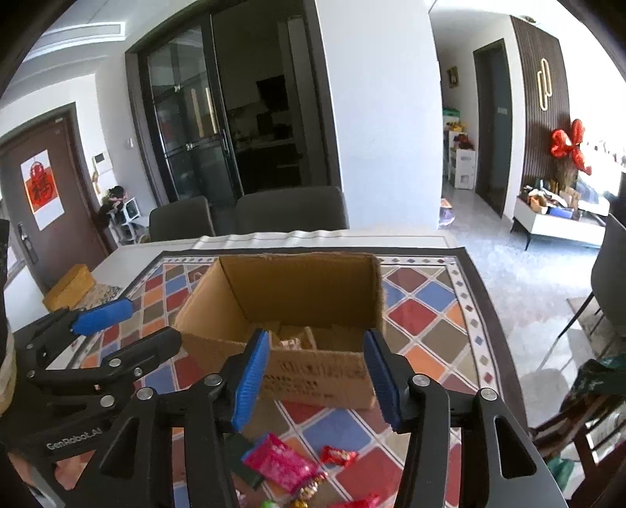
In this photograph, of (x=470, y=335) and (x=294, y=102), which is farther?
(x=294, y=102)

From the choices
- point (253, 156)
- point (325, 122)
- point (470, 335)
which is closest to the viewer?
point (470, 335)

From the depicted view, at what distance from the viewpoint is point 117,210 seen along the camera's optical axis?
5.124 ft

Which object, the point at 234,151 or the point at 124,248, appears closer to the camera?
the point at 124,248

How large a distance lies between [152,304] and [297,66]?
148.2 cm

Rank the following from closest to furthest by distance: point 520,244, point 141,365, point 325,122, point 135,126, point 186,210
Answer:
point 141,365, point 186,210, point 325,122, point 135,126, point 520,244

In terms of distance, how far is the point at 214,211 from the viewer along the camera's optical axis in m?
1.797

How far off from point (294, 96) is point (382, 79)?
23.62 inches

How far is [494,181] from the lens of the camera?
231.1cm

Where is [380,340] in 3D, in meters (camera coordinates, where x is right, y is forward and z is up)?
(0.029, 0.102, -0.032)

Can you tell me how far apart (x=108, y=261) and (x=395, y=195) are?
1.576m

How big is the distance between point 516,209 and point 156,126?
3277 millimetres

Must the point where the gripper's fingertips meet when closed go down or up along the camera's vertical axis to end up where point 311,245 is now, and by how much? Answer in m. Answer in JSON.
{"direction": "up", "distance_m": 0.098}

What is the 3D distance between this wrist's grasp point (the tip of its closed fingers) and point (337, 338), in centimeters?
24.9

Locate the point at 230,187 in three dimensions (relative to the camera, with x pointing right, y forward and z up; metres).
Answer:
(-0.626, 1.619, 0.597)

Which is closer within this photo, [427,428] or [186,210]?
[427,428]

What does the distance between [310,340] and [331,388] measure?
0.124 metres

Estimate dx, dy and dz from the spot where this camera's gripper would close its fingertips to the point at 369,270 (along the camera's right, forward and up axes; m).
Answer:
(0.067, 0.177, 0.035)

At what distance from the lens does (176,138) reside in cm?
144.1

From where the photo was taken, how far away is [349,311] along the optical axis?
358mm

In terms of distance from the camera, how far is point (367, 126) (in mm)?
1106

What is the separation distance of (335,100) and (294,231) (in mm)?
868

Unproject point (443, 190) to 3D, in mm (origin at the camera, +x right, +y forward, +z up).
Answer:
(1762, 2892, 1088)

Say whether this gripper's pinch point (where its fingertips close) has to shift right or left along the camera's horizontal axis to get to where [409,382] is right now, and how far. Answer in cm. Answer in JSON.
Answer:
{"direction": "right", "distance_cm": 3.2}

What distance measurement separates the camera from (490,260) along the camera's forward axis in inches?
62.36

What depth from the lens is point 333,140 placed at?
1188mm

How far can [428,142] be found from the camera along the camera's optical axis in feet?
3.559
